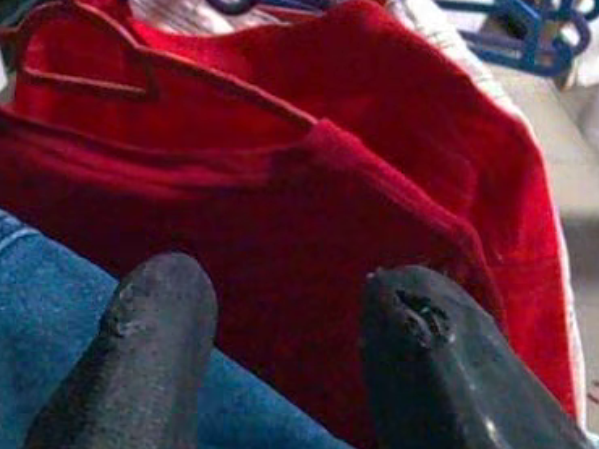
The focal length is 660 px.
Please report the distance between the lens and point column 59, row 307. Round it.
0.18 metres
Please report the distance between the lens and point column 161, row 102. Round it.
0.32 metres
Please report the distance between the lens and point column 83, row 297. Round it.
0.18 metres
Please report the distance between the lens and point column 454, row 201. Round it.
0.37 metres
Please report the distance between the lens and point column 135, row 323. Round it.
0.07 metres
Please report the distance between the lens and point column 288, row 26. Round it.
0.38 metres
